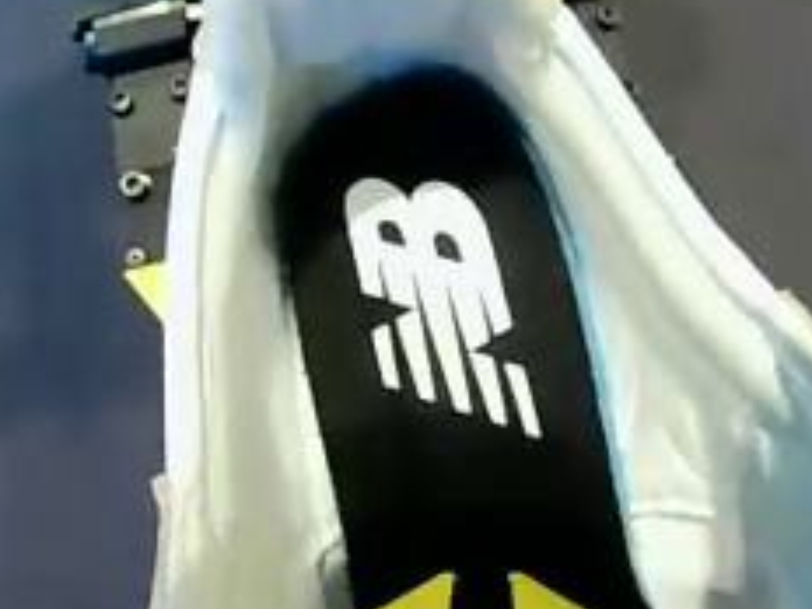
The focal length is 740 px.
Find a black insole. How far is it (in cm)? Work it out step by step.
Position in the image: (442, 330)
Endpoints: (316, 410), (584, 343)
Size in the image = sqrt((584 - 316)^2 + (410 - 343)^2) = 276 px
Actual size ≈ 4.6 cm
Depth = focal length * actual size / size in the image = 740 * 4.6 / 276 = 12.3 cm
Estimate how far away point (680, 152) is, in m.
0.210
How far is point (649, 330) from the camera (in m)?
0.118
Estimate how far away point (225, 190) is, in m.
0.102
